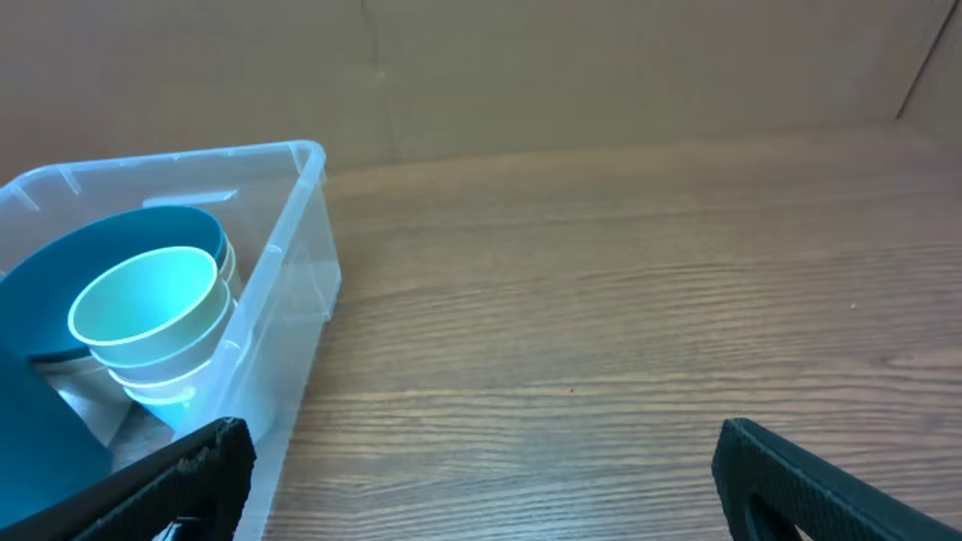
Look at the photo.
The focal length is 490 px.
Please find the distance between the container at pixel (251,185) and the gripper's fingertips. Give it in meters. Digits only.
0.436

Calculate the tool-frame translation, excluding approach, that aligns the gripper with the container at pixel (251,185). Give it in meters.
left 0.215, then down 0.048

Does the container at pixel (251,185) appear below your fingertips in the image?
no

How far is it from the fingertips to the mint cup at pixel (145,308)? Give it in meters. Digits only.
0.304

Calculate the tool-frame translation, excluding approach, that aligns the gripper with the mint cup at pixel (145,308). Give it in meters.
left 0.215, then down 0.082

